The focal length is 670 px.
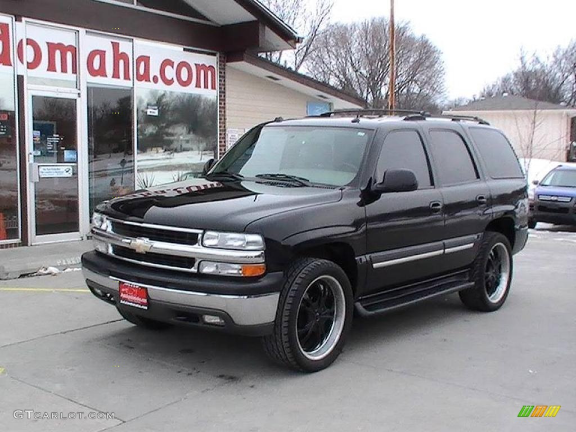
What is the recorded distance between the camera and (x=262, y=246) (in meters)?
4.66

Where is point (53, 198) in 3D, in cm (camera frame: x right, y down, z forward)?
(-367, -28, 1053)

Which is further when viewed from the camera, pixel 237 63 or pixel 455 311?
pixel 237 63

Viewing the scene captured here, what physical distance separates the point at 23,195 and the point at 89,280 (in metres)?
5.21

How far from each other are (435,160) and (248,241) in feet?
8.86

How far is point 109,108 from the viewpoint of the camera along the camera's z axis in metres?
11.3

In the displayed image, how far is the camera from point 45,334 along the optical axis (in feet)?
20.1

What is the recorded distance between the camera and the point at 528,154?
1622 inches

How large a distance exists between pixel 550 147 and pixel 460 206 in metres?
40.5

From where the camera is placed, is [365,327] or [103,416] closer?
[103,416]

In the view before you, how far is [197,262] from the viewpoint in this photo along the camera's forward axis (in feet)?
15.6

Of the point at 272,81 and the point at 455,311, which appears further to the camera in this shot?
the point at 272,81

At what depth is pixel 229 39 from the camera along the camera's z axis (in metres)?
12.9

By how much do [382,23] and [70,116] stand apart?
4207 centimetres

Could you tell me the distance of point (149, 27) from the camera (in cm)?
1178

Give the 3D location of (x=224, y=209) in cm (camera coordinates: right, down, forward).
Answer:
(-46, -5, 487)

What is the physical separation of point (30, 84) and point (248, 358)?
663 cm

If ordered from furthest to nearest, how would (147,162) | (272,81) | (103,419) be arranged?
1. (272,81)
2. (147,162)
3. (103,419)

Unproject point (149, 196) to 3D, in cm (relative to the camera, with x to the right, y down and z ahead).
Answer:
(-114, -16, 554)

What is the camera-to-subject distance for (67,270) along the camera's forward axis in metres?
9.20

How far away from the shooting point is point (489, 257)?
727 cm

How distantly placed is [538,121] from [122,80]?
37.6m

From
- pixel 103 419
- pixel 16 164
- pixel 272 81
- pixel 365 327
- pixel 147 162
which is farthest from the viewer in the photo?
pixel 272 81
